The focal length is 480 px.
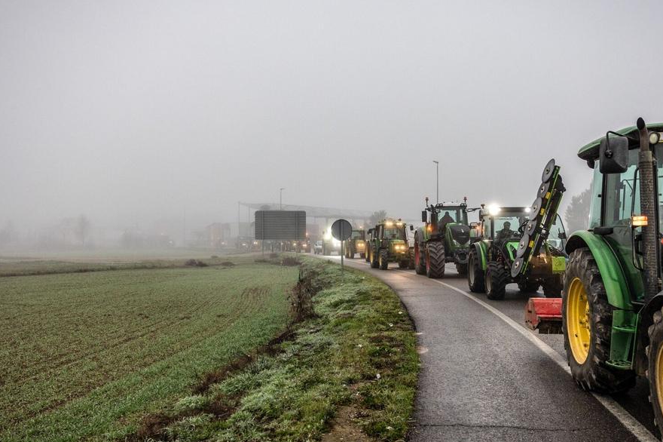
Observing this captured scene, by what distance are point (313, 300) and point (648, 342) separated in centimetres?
1254

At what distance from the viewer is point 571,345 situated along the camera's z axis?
18.9ft

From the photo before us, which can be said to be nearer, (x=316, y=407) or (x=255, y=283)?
(x=316, y=407)

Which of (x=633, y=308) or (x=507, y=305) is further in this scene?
(x=507, y=305)

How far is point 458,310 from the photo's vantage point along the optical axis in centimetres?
1085

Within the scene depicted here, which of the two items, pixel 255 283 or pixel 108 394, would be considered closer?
pixel 108 394

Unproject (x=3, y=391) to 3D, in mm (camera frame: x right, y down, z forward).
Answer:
(-5942, 3106, 8699)

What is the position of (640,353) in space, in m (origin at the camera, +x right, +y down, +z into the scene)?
(2.69, 1.15, 4.07)

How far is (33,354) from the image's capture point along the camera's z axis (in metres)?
11.4

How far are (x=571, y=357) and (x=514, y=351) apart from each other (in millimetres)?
1479

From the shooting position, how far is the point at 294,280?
27091 millimetres

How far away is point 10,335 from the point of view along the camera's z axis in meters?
13.6

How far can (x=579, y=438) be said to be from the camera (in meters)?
3.95

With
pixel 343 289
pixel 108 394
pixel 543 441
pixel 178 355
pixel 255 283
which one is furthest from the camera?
pixel 255 283

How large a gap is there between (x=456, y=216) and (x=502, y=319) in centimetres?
1167

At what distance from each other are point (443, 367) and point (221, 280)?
2388 cm

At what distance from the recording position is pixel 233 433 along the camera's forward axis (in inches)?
184

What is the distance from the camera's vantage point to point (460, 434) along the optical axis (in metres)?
4.16

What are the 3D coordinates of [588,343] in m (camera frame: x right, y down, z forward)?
(3.10, 1.48, 5.64)

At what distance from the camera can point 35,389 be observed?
8.74 meters

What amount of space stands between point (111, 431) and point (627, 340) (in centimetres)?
628

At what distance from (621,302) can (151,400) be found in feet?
22.6

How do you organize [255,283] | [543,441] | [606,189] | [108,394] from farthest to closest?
[255,283], [108,394], [606,189], [543,441]
